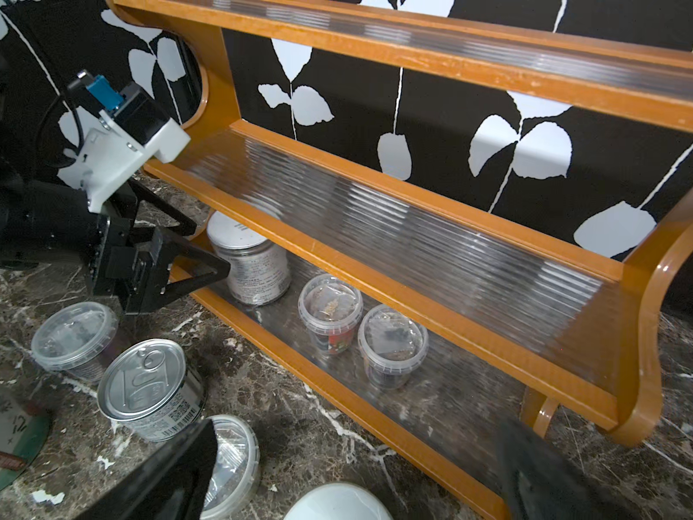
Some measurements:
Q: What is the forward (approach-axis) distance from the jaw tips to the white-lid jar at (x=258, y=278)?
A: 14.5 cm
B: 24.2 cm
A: B
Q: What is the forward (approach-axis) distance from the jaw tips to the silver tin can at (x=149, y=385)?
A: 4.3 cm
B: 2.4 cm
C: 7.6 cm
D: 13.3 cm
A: D
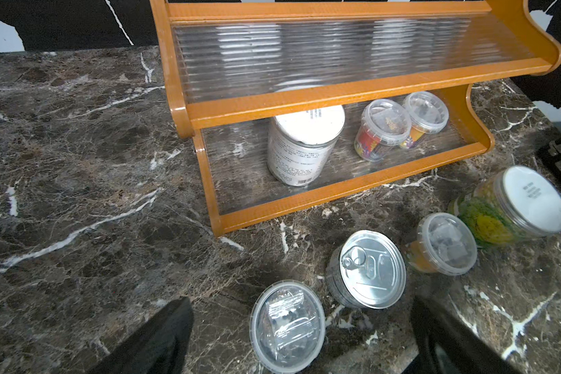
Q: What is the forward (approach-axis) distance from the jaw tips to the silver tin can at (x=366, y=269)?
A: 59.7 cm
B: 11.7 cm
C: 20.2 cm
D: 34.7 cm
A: B
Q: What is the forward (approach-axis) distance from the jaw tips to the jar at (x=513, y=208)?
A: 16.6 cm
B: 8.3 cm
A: A
